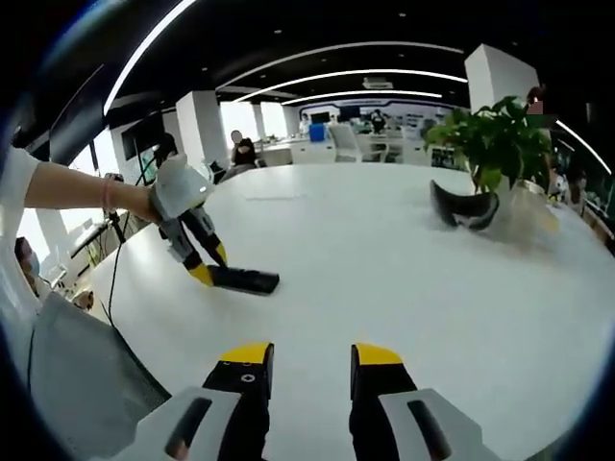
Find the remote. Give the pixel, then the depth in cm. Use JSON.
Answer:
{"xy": [245, 279], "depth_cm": 29.1}

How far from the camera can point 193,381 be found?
0.164 m

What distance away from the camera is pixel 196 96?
2483 mm

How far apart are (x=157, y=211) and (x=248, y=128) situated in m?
4.990

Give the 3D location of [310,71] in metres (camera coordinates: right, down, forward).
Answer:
(0.051, -3.657, 3.094)

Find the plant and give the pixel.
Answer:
(500, 134)

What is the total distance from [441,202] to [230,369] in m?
0.432

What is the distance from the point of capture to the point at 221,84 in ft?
8.882

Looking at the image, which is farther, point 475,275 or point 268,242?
point 268,242

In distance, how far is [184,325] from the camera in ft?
0.781

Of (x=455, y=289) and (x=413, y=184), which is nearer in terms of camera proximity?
(x=455, y=289)

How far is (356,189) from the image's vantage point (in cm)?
60.9

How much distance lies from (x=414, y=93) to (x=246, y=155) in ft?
14.339

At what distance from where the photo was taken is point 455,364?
142mm

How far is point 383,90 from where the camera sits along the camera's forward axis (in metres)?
3.743

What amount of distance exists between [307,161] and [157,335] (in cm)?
271.4

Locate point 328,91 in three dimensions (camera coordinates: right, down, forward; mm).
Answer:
(526, -4111, 4260)

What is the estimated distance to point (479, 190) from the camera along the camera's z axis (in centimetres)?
34.0

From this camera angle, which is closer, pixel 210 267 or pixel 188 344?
pixel 188 344
